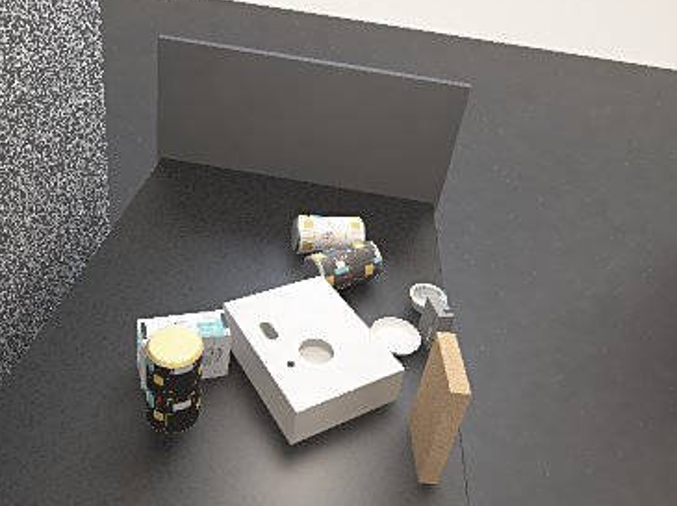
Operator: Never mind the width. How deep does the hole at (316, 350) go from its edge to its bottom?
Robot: 16 mm.
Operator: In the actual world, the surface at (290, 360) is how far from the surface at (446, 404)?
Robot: 216 mm.
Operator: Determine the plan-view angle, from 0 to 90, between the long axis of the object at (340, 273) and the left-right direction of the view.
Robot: 34 deg.
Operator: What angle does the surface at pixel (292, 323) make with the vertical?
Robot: 90 deg.
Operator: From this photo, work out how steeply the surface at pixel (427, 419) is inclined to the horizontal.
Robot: 90 deg.
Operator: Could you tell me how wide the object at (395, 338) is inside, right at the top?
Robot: 71 mm.
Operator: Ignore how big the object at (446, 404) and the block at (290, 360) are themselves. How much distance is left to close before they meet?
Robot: 33 mm.
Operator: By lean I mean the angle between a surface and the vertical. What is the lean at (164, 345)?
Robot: 90 deg.
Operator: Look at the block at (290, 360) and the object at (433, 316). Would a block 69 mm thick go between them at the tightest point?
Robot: Yes.
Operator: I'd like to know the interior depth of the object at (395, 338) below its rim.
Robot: 10 mm.
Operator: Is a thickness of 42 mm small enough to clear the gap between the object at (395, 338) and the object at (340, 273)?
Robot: Yes.
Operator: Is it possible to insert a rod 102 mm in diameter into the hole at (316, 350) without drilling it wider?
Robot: No.
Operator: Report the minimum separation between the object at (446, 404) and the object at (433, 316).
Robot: 130 mm.
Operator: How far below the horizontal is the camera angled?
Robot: 36 deg.
